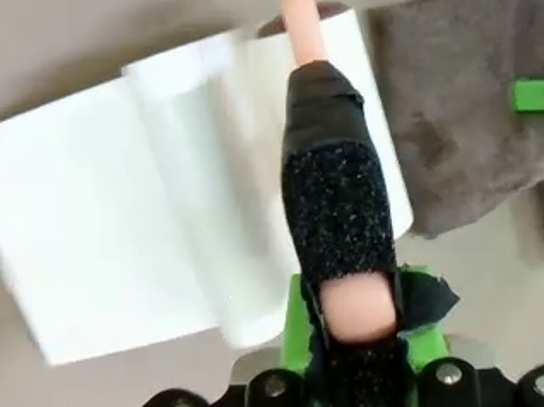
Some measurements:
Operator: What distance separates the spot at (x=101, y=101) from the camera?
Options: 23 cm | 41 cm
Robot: 23 cm
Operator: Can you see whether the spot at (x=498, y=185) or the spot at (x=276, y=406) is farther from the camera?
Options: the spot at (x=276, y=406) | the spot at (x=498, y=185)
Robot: the spot at (x=498, y=185)
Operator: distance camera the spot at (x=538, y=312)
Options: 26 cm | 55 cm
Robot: 55 cm
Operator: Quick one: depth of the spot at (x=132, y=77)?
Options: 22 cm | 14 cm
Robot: 22 cm
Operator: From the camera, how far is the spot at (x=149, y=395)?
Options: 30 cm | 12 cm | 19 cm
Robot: 30 cm
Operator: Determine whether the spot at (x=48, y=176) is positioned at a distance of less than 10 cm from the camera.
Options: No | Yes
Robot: No
